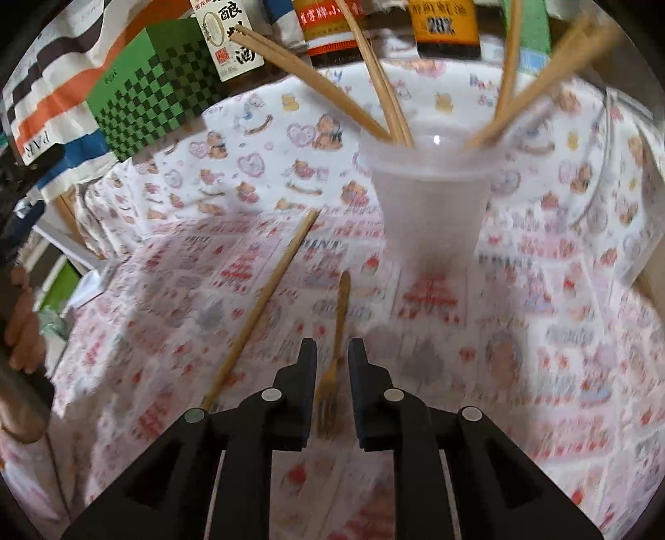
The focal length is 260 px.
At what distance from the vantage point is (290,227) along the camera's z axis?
265 millimetres

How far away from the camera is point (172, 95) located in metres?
0.165

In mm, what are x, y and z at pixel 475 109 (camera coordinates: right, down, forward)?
(115, -137, 146)

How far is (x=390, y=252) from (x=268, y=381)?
0.137m

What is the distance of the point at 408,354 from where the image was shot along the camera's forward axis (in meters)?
0.150

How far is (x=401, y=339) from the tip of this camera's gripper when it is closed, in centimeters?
5.2

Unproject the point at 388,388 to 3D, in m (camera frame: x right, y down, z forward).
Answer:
(0.020, 0.038, 0.083)

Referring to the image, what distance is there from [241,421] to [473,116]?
242 mm

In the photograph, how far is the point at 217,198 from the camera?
30.3cm

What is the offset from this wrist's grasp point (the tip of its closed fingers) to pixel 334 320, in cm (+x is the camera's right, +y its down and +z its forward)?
(0.0, -0.8, 4.9)

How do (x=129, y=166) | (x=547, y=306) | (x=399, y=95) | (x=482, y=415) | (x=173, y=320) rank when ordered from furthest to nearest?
(x=129, y=166)
(x=173, y=320)
(x=399, y=95)
(x=547, y=306)
(x=482, y=415)

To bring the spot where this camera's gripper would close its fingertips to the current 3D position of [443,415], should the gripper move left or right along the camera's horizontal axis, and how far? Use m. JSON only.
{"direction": "right", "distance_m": 0.035}

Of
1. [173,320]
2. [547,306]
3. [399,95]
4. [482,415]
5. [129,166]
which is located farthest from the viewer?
[129,166]

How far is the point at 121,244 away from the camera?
426 mm

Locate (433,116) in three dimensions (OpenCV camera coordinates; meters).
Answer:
(0.083, -0.135, 0.167)

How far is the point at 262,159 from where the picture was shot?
245mm

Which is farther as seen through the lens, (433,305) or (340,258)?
(340,258)

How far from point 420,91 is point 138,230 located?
0.543 meters

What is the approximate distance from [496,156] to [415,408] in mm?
132

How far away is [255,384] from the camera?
15.7 centimetres

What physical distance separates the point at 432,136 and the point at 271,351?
20.8 centimetres

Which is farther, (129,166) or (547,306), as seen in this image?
(129,166)

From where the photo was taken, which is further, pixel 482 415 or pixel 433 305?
pixel 433 305

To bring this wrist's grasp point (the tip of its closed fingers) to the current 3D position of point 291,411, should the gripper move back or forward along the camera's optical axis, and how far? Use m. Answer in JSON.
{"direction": "back", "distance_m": 0.057}

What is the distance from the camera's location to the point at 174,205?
12.81 inches

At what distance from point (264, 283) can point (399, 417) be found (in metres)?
0.176

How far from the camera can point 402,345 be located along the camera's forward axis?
155 millimetres
